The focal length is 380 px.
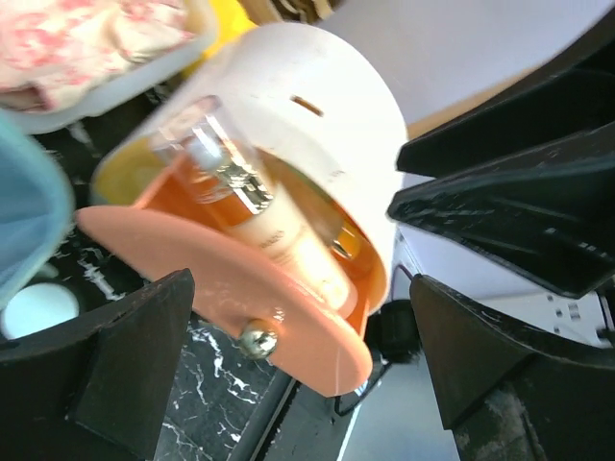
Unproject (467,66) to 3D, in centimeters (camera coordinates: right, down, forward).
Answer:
(24.2, -25.6, 56.7)

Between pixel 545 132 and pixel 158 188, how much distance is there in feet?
0.597

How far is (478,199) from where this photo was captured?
0.135 m

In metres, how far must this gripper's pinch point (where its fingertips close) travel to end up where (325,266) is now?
0.093

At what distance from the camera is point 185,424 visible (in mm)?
379

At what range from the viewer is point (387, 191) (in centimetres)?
28.1

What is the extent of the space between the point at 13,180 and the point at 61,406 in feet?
0.779

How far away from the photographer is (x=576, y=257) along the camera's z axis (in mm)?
142

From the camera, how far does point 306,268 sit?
0.230 metres

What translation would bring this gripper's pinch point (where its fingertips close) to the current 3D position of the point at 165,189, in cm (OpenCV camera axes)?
(-7.3, -4.2, 4.6)

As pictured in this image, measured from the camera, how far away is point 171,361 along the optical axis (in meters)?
0.125

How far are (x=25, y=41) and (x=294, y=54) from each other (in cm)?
18.9

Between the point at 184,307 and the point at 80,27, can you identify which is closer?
the point at 184,307

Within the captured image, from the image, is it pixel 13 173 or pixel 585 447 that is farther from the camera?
pixel 13 173

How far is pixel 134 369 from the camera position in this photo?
9.7 centimetres

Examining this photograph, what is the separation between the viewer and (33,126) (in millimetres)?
242

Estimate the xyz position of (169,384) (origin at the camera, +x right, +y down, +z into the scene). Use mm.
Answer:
(-46, 50, 124)

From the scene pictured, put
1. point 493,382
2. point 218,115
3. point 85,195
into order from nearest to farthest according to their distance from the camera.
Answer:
point 493,382, point 218,115, point 85,195

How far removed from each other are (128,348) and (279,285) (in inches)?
3.70

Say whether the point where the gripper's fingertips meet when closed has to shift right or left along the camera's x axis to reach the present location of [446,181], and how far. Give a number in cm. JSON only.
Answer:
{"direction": "right", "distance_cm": 5.3}

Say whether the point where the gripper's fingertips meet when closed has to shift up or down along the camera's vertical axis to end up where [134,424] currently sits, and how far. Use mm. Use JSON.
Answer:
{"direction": "down", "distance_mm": 31}

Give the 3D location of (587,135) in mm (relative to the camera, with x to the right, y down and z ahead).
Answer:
(88, -31, 117)

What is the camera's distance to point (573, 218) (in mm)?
131

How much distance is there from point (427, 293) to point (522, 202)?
0.047 metres

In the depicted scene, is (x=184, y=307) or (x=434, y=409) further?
(x=434, y=409)

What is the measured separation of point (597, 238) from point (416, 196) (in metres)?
0.066

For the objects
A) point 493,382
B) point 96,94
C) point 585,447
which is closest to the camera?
point 585,447
